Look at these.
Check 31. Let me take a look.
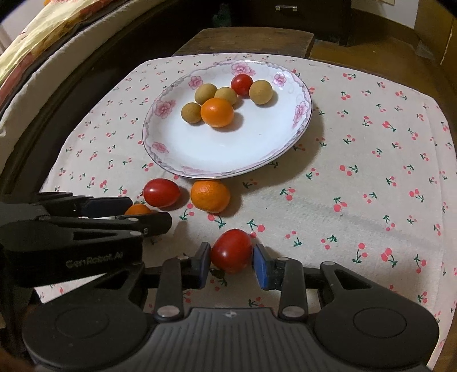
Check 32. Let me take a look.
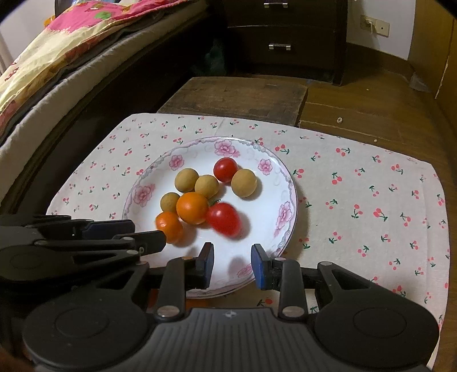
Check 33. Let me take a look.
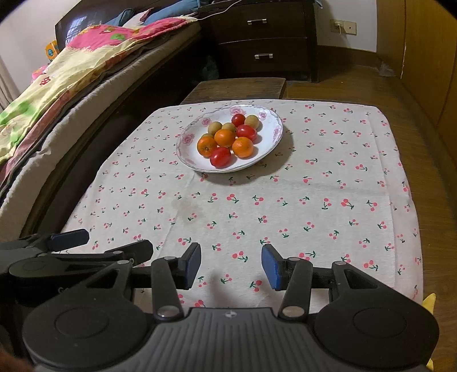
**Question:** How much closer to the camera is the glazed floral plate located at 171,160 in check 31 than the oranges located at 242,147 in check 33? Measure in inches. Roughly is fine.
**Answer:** 5 inches

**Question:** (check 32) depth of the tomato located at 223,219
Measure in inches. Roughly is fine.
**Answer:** 8 inches

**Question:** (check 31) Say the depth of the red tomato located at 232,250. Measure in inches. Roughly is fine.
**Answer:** 5 inches

